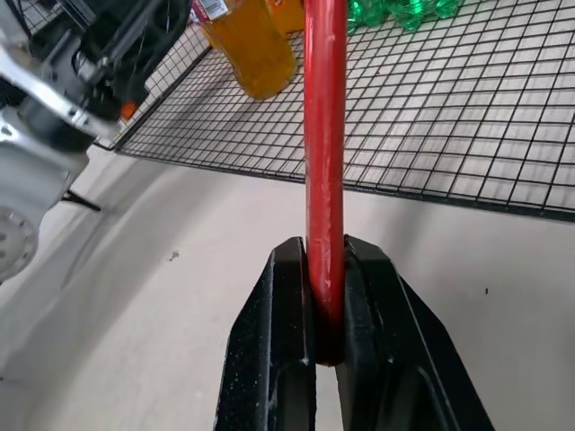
Give the 3D distance separating pixel [119, 328] and pixel [508, 31]. Report lengths in m. A rough figure will do. Approx. 0.31m
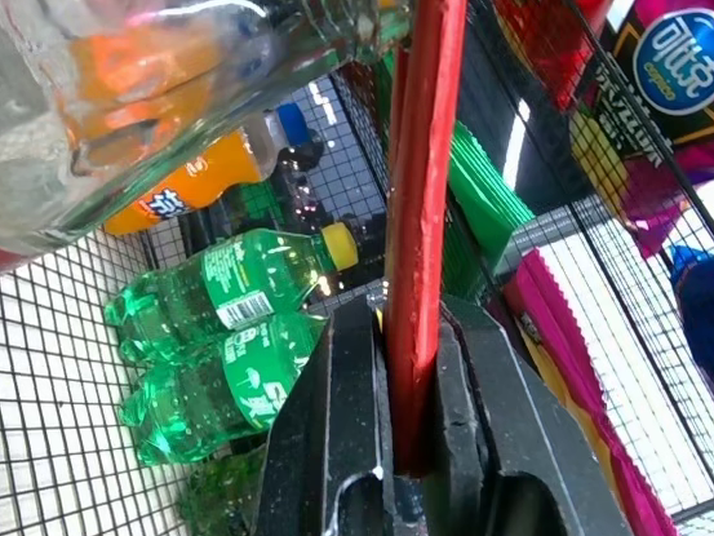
Give the 3D distance separating pixel [79, 401] and pixel [425, 34]. Report lengths in m. A rough figure will do. Approx. 0.27m
